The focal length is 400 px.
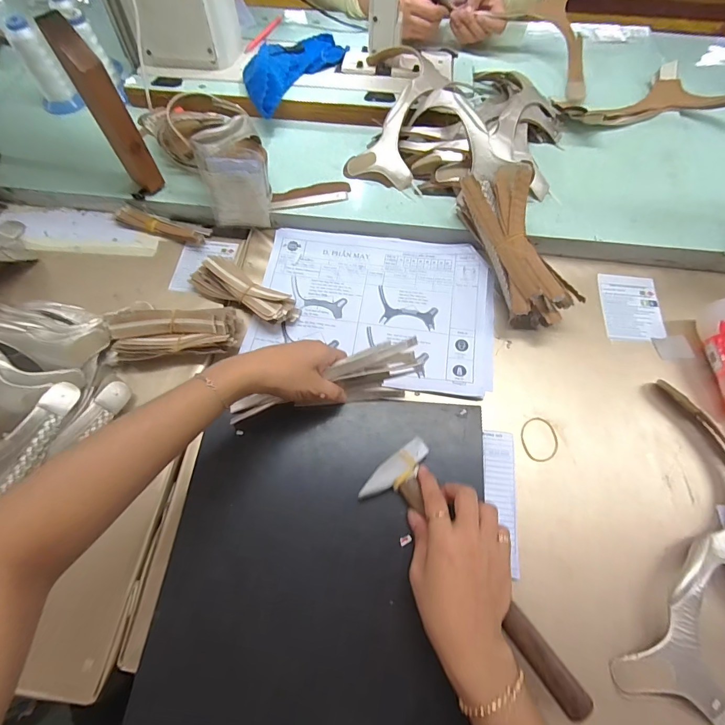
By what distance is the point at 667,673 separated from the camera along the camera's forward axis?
34.4 centimetres

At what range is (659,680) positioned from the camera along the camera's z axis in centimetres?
34.4

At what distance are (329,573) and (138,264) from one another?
475mm

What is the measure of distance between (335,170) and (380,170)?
67 mm

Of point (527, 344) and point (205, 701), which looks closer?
point (205, 701)

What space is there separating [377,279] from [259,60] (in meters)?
0.387

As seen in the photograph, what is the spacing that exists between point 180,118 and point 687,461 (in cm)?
76.8

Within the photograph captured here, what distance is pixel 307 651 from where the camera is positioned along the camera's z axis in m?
0.356

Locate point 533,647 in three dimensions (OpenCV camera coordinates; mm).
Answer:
(143, 239, 332)

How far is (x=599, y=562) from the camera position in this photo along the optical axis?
393 mm

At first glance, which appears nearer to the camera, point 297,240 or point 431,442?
point 431,442

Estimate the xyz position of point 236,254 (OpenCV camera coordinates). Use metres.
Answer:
(-0.176, -0.150, 0.553)

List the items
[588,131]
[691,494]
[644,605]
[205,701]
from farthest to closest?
[588,131]
[691,494]
[644,605]
[205,701]

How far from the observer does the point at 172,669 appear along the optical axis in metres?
0.339

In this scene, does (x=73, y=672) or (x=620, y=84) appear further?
(x=620, y=84)

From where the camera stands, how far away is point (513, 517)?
1.334ft

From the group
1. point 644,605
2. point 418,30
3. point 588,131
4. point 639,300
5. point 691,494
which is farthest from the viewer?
point 418,30

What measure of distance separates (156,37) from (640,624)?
0.956 meters

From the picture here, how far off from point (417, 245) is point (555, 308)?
200 mm

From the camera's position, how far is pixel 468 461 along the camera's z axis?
1.364 ft

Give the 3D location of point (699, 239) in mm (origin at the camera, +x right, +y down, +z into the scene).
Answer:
(443, -161, 520)

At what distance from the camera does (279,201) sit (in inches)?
21.65

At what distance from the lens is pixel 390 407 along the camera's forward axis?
438 mm
